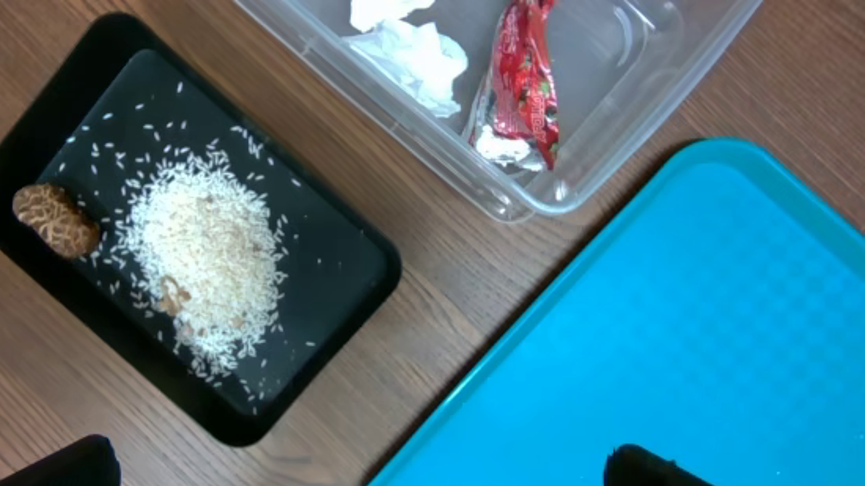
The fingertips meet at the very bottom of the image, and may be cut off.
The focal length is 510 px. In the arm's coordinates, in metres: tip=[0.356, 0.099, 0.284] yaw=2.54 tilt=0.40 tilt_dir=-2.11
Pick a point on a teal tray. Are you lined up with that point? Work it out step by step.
Teal tray: pixel (681, 353)
Where the gripper would land: (372, 307)
Offset right in the image ≈ 0.230 m
Offset up in the image ≈ -0.031 m
Image right, in the arm's axes = (cos(yaw), sin(yaw)) = (cos(2.54), sin(2.54)) = (-0.824, 0.566)
Image up, in the arm's axes = (-sin(yaw), cos(yaw)) = (-0.566, -0.824)
Move = offset right * image right + offset up * image up = 0.230 * (-0.824, 0.566) + (-0.031) * (-0.566, -0.824) = (-0.172, 0.156) m
Target = tip + move = (0.356, 0.099) + (-0.172, 0.156) = (0.184, 0.255) m
Length of the move = sqrt((-0.172)^2 + 0.156^2) = 0.232 m
Lined up (within 0.02 m)? 0.232 >= 0.02, so no
